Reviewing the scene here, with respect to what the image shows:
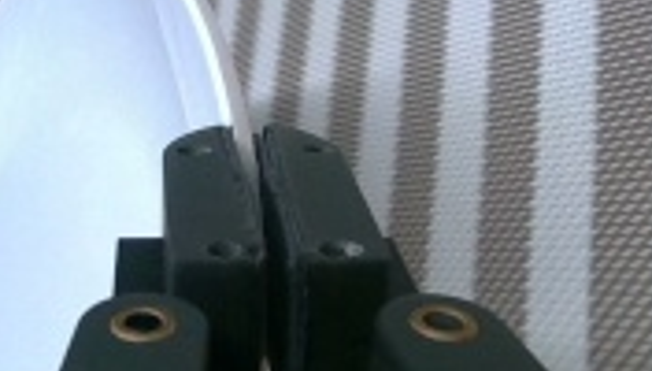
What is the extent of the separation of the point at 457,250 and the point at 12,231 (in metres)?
0.13

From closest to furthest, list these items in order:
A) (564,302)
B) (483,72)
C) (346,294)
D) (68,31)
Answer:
(346,294)
(564,302)
(483,72)
(68,31)

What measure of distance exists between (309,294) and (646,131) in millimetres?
93

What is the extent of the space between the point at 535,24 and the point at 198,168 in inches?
3.95

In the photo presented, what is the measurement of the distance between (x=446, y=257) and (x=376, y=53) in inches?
2.23

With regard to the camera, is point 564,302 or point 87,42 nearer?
point 564,302

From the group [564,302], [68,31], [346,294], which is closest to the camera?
[346,294]

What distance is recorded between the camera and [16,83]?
0.722 feet

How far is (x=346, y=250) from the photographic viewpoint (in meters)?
0.08

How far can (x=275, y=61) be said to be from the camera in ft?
0.75

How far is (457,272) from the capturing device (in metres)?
0.17

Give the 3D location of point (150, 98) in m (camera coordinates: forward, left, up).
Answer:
(0.175, 0.039, 0.019)

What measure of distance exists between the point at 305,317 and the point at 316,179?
0.02m

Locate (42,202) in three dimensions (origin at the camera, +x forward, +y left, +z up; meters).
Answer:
(0.213, 0.078, -0.005)

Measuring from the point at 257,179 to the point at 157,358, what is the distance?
0.131 ft

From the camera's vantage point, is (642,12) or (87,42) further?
(87,42)

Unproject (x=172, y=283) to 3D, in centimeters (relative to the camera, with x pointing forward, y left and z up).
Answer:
(7.4, 1.4, -0.9)

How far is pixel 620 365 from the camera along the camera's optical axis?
0.14 m

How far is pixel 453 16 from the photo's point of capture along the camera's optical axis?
0.606ft

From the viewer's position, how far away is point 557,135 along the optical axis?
15.9 cm

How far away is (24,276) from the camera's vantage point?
0.21 metres

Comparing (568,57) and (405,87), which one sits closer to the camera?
(568,57)

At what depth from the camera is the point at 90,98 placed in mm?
197
